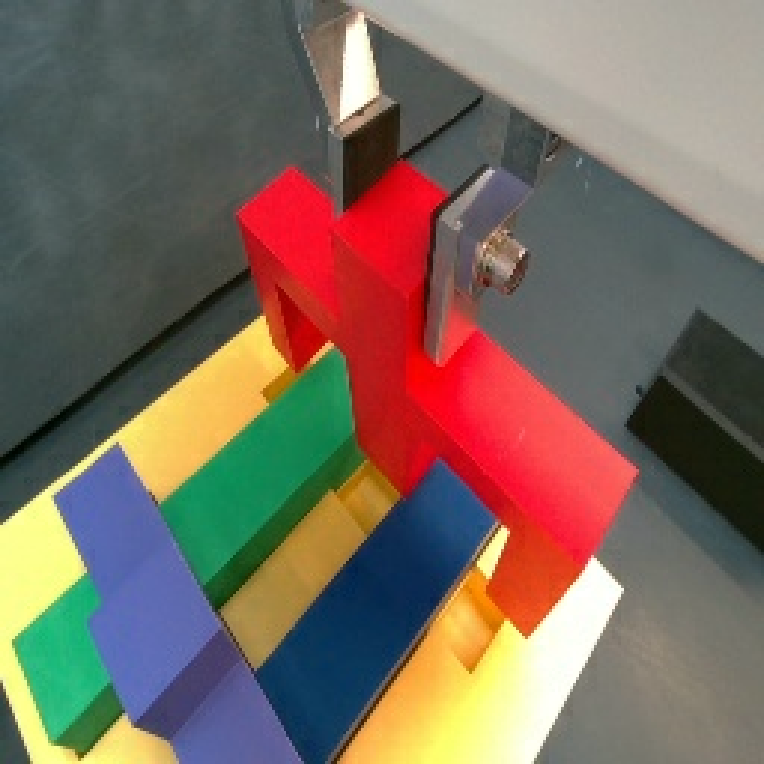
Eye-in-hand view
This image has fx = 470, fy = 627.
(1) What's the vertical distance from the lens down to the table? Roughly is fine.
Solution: 28cm
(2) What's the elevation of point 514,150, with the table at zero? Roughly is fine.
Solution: 22cm
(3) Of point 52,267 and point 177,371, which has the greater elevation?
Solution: point 52,267
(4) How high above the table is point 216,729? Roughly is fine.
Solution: 9cm
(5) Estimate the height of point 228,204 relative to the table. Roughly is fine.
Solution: 4cm
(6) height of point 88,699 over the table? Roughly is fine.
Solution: 8cm
